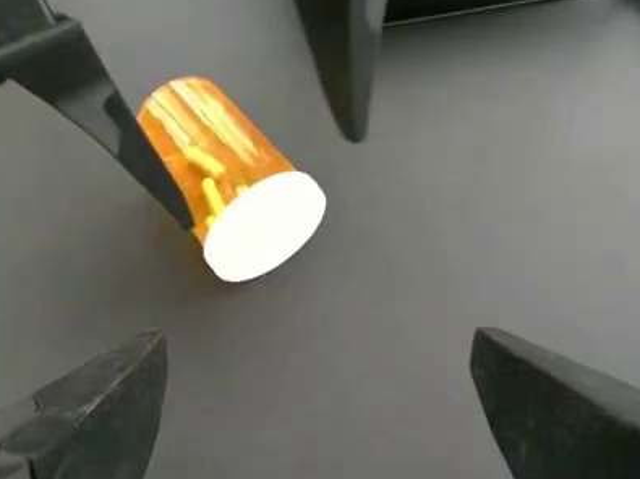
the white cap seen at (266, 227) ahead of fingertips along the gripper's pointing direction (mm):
79
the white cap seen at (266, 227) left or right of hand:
left
